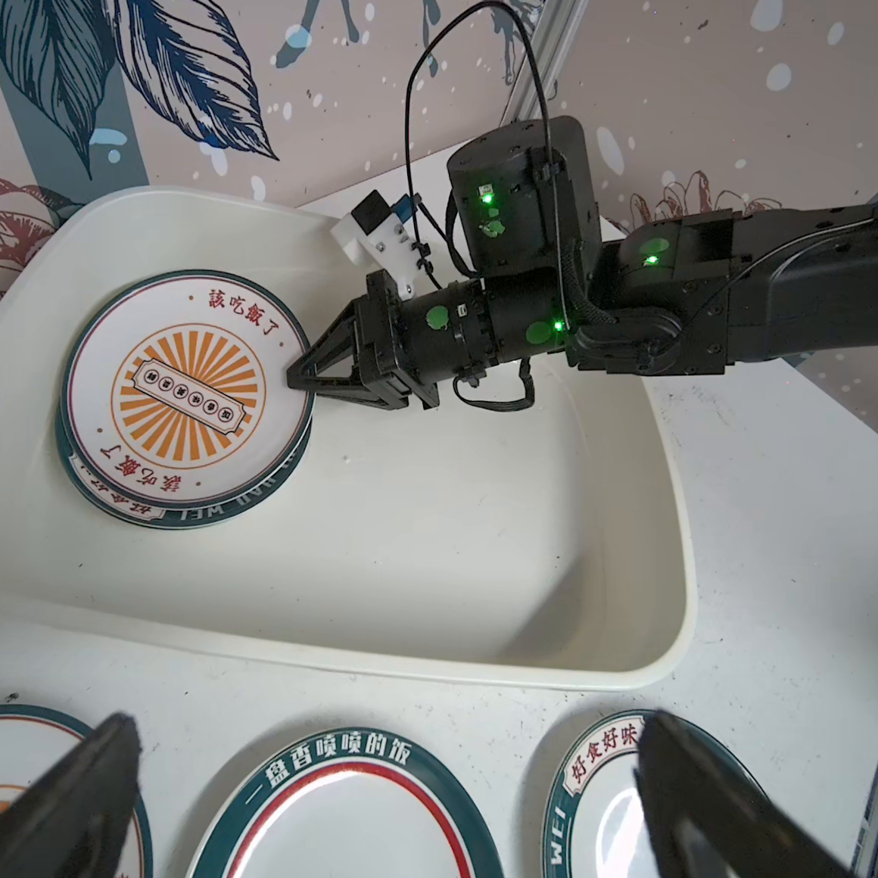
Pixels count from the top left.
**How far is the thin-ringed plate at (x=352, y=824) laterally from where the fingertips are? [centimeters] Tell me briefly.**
For the thin-ringed plate at (x=352, y=824): 1.8 centimeters to the left.

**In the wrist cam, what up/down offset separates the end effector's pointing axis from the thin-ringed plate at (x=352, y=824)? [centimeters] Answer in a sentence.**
You need 23.2 centimeters down.

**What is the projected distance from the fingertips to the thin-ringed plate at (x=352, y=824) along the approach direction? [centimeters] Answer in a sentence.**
The thin-ringed plate at (x=352, y=824) is 11.2 centimeters ahead.

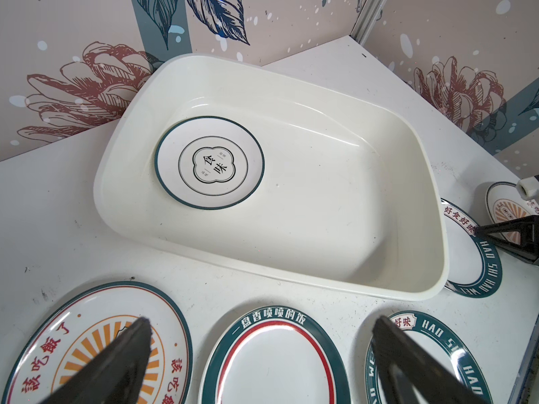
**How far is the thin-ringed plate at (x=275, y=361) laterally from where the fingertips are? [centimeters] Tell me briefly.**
For the thin-ringed plate at (x=275, y=361): 1.9 centimeters to the right.

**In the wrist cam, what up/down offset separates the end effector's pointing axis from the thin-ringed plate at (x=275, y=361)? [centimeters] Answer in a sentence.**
You need 21.4 centimeters down.

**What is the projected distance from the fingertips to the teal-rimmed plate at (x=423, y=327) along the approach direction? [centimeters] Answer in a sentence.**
The teal-rimmed plate at (x=423, y=327) is 15.6 centimeters ahead.

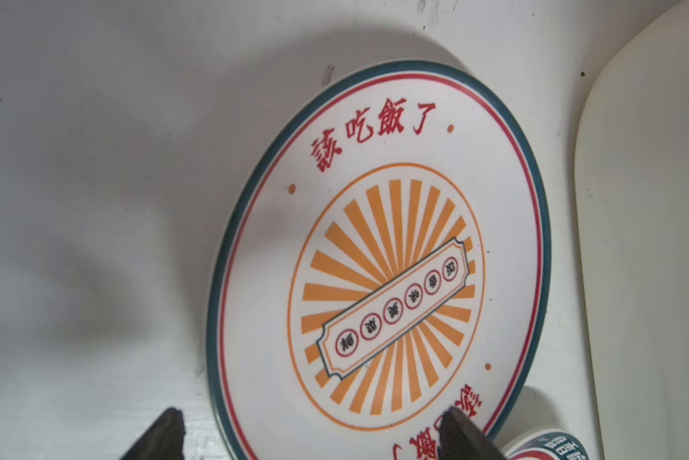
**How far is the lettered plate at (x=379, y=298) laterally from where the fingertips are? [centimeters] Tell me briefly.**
For the lettered plate at (x=379, y=298): 3.2 centimeters to the right.

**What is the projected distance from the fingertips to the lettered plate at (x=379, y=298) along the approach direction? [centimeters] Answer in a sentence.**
The lettered plate at (x=379, y=298) is 6.2 centimeters ahead.

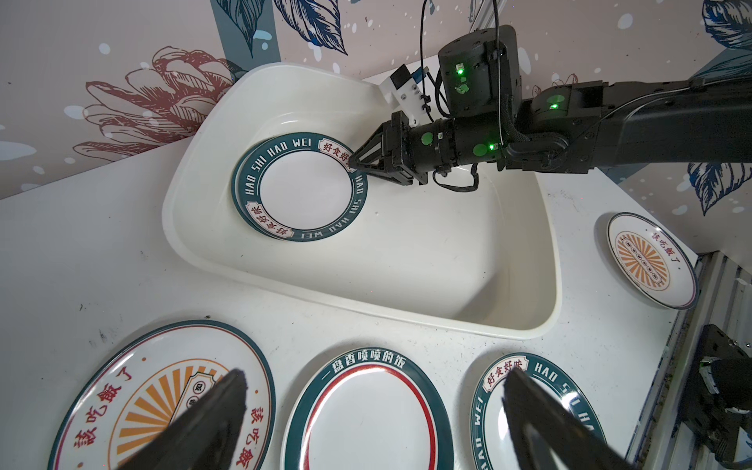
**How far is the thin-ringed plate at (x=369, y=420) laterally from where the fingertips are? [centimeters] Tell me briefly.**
For the thin-ringed plate at (x=369, y=420): 0.3 centimeters to the left.

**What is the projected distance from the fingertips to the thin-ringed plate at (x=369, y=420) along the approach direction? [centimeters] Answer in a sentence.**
The thin-ringed plate at (x=369, y=420) is 11.2 centimeters ahead.

